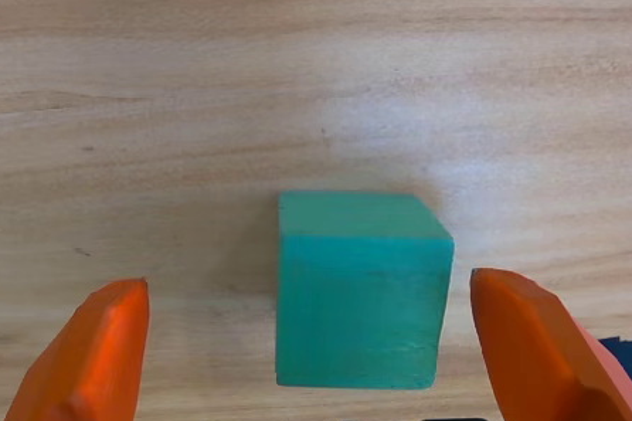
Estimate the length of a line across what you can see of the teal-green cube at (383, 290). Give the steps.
True size ≈ 3.9 cm
Edge pixels: (279, 288), (446, 292)
Size in pixels = √((446 − 279)² + (292 − 288)²) = 167 px
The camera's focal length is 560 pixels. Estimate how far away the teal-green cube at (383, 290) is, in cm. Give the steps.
Depth = focal length × true size / size in pixels = 560 × 3.9 / 167 = 13.1 cm
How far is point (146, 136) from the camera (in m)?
0.157
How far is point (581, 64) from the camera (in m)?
0.150
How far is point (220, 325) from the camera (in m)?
0.180
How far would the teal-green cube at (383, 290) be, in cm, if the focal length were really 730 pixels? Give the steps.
Depth = focal length × true size / size in pixels = 730 × 3.9 / 167 = 17.0 cm
